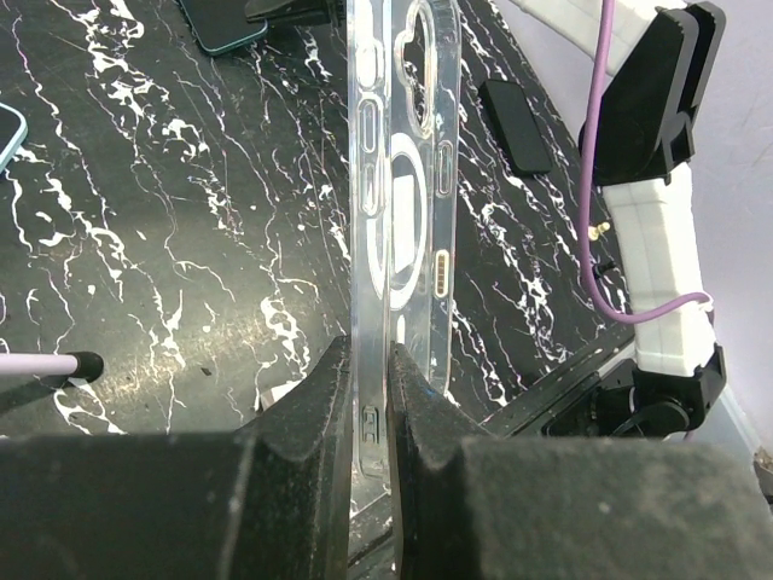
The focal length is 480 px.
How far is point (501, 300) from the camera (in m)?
0.556
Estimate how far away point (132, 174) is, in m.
0.405
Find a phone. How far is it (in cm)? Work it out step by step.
Location: (221, 27)
Edge pixels: (191, 27), (267, 27)
Size in the image = 267 - 191 = 76 px
Physical size ≈ 8.1 cm
Distance = focal length · physical size / size in the image = 480 · 8.1 / 76 = 51.2 cm
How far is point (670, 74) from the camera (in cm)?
34.0
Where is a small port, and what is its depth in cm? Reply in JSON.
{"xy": [441, 259], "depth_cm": 18.8}
